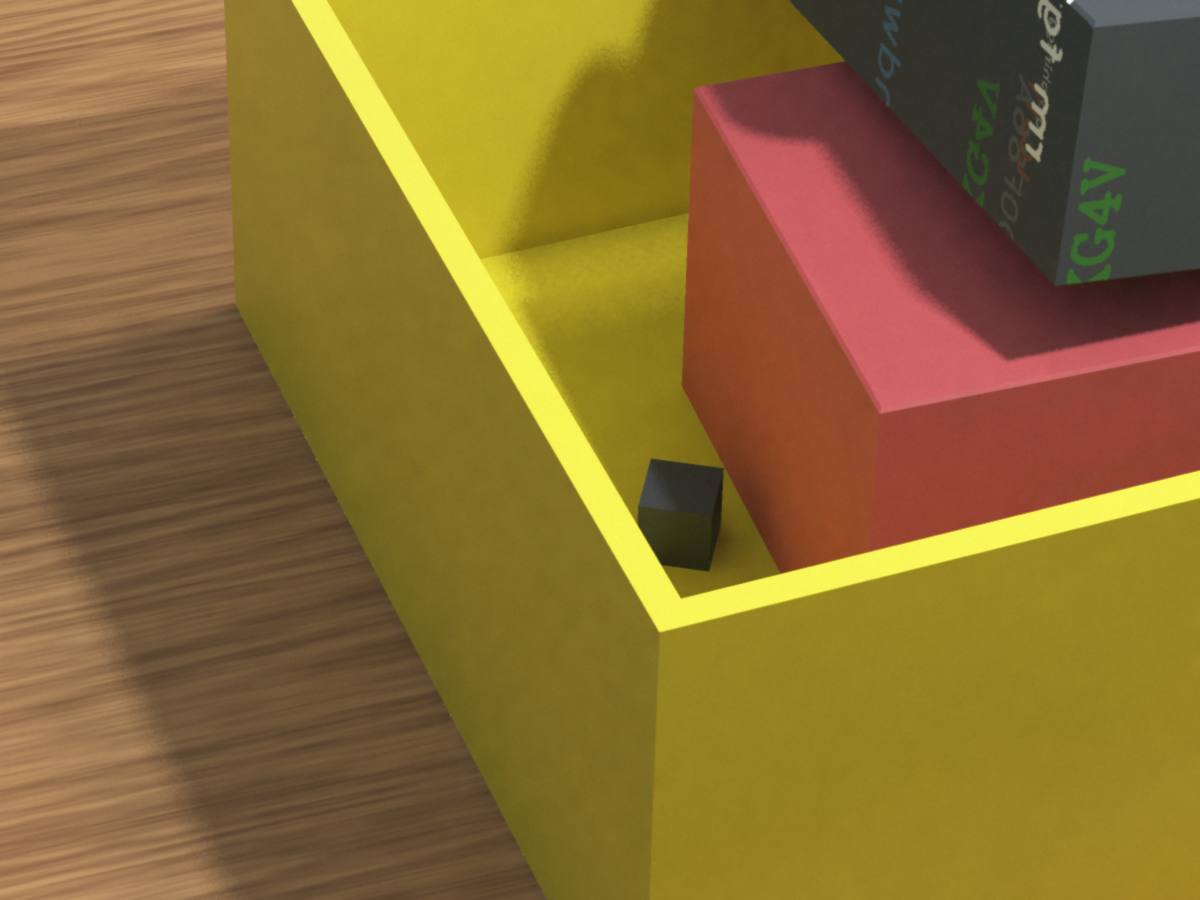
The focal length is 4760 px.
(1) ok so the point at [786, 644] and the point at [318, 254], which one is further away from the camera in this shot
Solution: The point at [318, 254].
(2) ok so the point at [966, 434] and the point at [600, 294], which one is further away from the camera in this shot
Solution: The point at [600, 294].
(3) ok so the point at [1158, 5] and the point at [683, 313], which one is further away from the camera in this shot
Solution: The point at [683, 313].
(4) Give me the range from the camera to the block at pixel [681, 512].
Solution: 103.7 centimeters.
